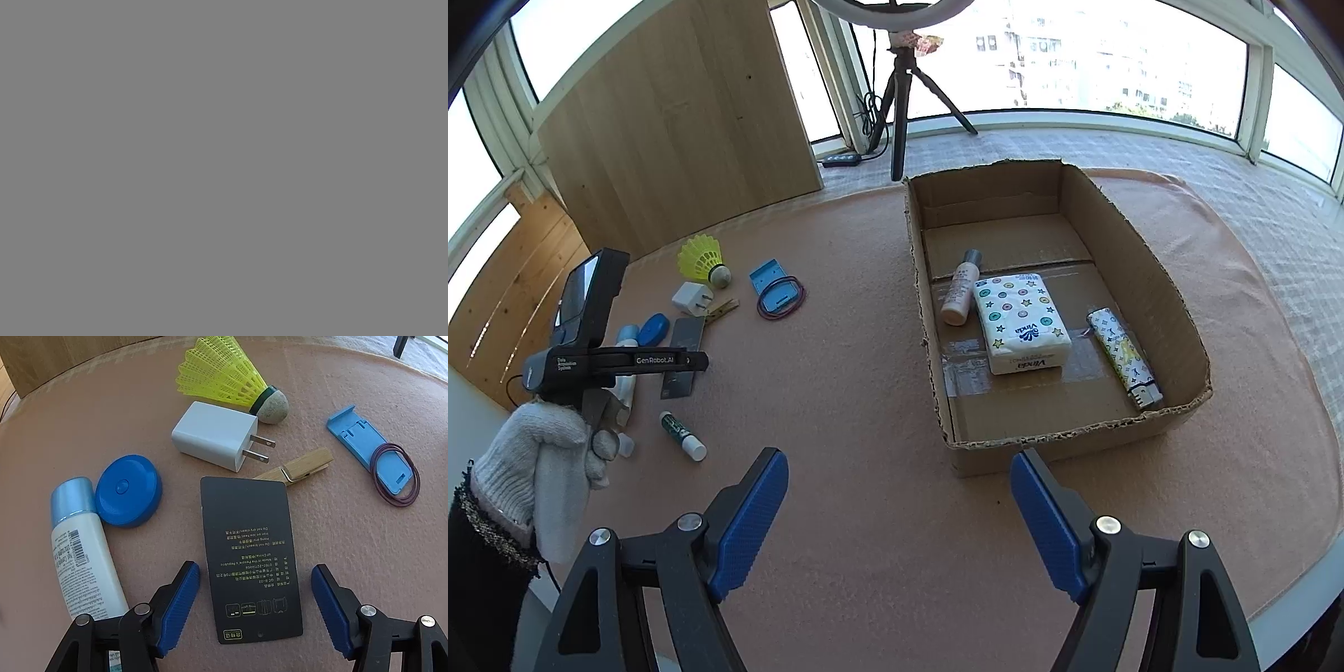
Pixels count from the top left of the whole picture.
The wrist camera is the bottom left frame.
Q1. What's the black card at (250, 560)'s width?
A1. 4.9 cm

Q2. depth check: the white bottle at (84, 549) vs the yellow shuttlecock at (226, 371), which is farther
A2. the yellow shuttlecock

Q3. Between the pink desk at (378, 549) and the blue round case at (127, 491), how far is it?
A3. 16.8 cm

